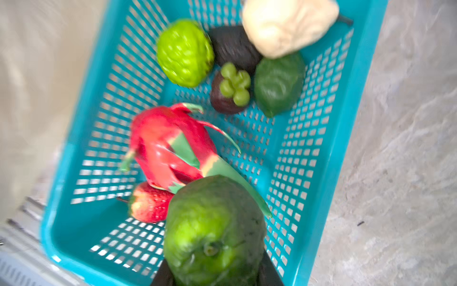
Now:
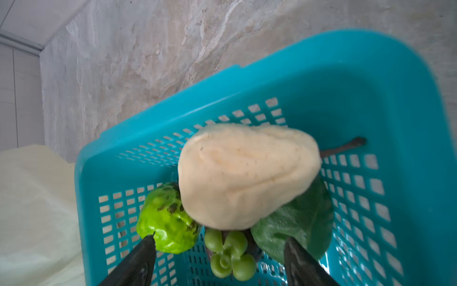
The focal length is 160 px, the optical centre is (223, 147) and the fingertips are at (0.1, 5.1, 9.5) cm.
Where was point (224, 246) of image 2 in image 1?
[238, 76]
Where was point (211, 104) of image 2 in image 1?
out of view
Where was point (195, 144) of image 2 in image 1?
out of view
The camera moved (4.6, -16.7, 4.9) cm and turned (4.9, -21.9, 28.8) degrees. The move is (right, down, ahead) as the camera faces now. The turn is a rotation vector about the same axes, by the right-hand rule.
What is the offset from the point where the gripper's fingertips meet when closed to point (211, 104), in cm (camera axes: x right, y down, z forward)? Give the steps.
Match in image 1: out of view, so can't triangulate
Depth by eye ~ 9.4 cm
Right of the camera = (x - centre x) * depth / focal length = (211 - 223) * 9.4 / 160 = -0.7 cm
Down from the camera = (y - centre y) * depth / focal length = (104 - 147) * 9.4 / 160 = -2.5 cm
Offset = (right, down, depth) - fingertips = (-0.7, -2.5, 9.4) - (0.1, 5.1, 9.5) = (-0.8, -7.6, -0.1) cm
If I closed now, would that point be between the fingertips? no
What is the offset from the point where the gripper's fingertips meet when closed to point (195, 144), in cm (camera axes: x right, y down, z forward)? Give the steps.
Match in image 1: out of view, so can't triangulate
Depth by eye ~ 9.7 cm
Right of the camera = (x - centre x) * depth / focal length = (195 - 223) * 9.7 / 160 = -1.7 cm
Down from the camera = (y - centre y) * depth / focal length = (144 - 147) * 9.7 / 160 = -0.2 cm
Offset = (right, down, depth) - fingertips = (-1.7, -0.2, 9.7) - (0.1, 5.1, 9.5) = (-1.8, -5.3, 0.2) cm
If I closed now, would that point be between the fingertips? no
